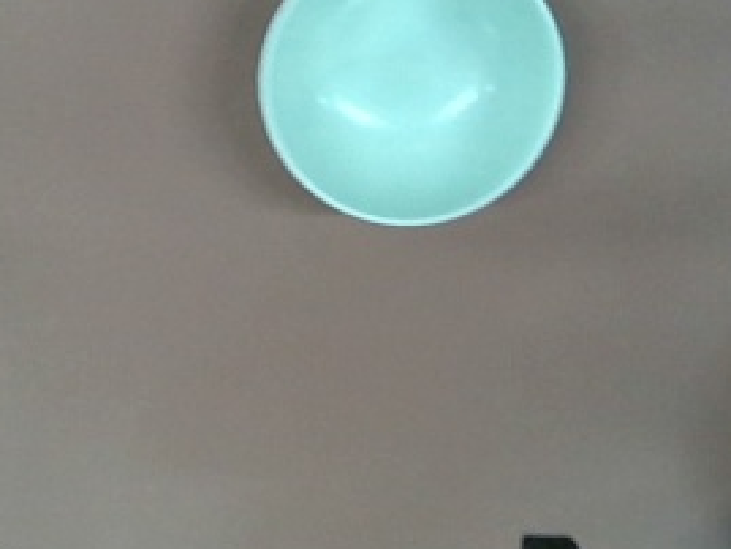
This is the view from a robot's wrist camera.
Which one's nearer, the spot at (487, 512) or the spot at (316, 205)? The spot at (316, 205)
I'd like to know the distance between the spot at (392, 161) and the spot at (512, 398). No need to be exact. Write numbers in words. Seventeen centimetres
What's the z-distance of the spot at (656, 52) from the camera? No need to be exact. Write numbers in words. Fifty-two centimetres
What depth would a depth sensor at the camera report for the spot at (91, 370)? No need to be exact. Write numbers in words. Fifty-eight centimetres
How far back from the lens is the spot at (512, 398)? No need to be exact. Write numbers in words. Sixty centimetres
